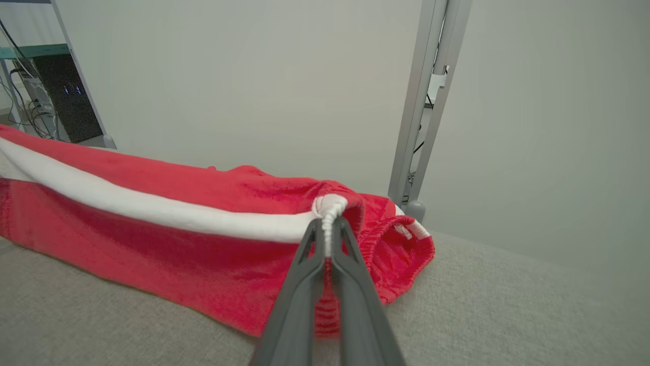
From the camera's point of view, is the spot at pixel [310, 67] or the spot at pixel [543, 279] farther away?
spot at pixel [310, 67]
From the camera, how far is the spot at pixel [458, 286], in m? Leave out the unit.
0.199
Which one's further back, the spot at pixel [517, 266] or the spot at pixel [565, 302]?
spot at pixel [517, 266]
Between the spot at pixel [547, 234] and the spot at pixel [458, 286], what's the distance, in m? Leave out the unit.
0.405
